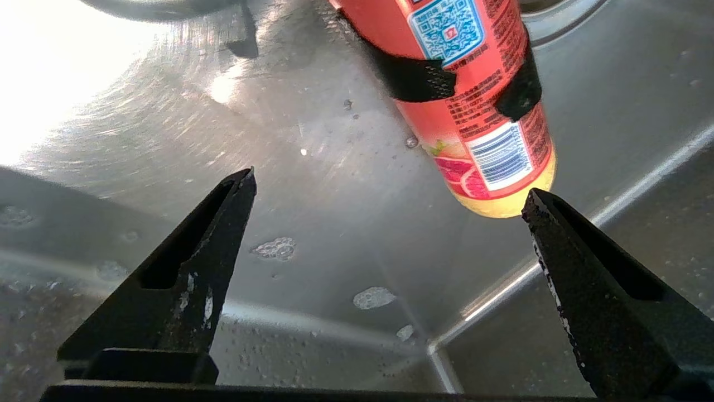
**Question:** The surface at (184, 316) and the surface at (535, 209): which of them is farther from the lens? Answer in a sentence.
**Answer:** Between the surface at (184, 316) and the surface at (535, 209), the greater distance from the camera belongs to the surface at (535, 209).

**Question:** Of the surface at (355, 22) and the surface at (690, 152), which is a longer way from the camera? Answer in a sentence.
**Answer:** Depth comparison of the surface at (355, 22) and the surface at (690, 152): the farther is the surface at (690, 152).

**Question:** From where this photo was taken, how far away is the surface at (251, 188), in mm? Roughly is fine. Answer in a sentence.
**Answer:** The estimated depth of the surface at (251, 188) from the camera is 121mm.

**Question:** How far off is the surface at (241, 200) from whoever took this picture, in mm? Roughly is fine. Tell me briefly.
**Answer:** The depth of the surface at (241, 200) is 111mm.

